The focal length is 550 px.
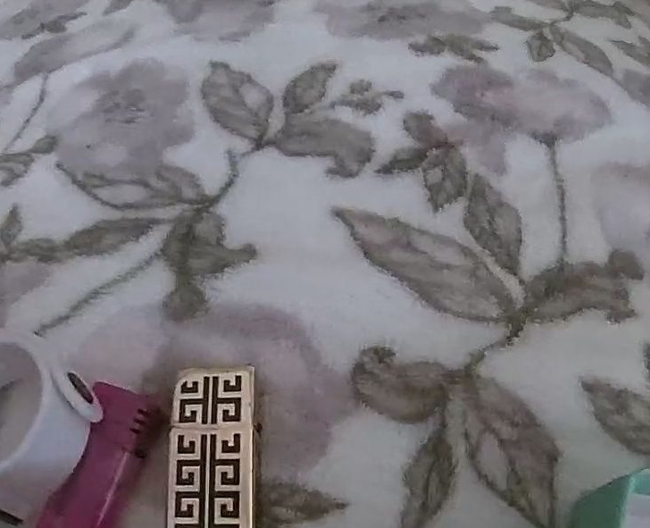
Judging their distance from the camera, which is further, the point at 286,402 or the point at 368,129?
the point at 368,129

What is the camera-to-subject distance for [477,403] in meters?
0.136

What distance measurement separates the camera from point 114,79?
8.89 inches

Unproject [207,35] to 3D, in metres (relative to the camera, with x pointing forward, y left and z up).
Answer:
(0.240, 0.051, 0.110)

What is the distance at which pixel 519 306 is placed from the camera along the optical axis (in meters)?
0.152

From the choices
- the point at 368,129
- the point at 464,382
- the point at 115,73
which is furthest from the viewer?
the point at 115,73

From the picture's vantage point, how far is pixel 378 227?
16.9 cm

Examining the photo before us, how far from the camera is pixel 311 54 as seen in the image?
22.4 cm

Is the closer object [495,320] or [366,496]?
[366,496]

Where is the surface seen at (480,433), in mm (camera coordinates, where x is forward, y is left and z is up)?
(132, -40, -42)

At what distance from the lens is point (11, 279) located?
166mm

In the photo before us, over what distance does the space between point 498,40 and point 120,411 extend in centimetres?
21.9

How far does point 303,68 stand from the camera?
0.716 feet

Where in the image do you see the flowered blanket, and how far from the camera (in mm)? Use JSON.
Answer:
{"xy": [449, 148], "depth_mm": 188}

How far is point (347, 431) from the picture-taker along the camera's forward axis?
0.438ft

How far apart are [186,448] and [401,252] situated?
84 mm

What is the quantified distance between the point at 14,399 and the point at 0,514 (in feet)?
0.132

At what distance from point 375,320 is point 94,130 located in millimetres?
139
